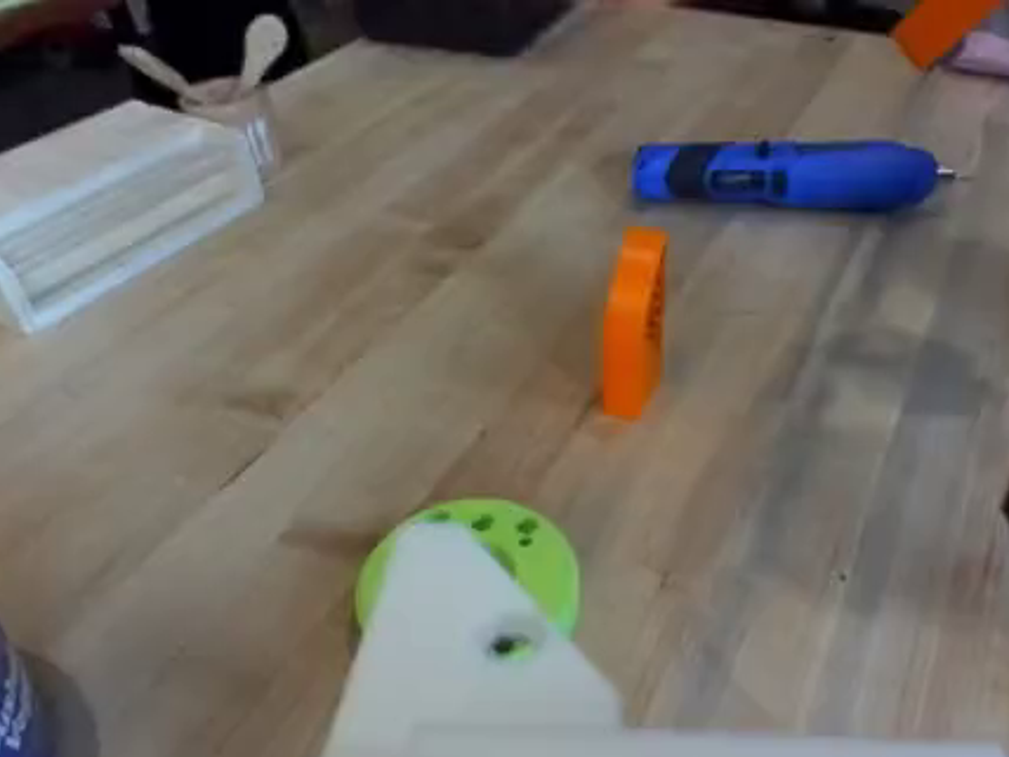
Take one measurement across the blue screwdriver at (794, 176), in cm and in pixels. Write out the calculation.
Actual size ≈ 4.3 cm
Opposite edges: (794, 142), (794, 206)
Apparent size = 206 - 142 = 64 px
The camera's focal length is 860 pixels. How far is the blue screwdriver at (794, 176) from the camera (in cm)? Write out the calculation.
Depth = focal length * actual size / apparent size = 860 * 4.3 / 64 = 57.8 cm
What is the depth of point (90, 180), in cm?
54.1
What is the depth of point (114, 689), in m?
0.337
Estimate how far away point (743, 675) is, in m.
0.338
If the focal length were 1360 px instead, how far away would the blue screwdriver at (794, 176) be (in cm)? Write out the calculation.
Depth = focal length * actual size / apparent size = 1360 * 4.3 / 64 = 91.4 cm
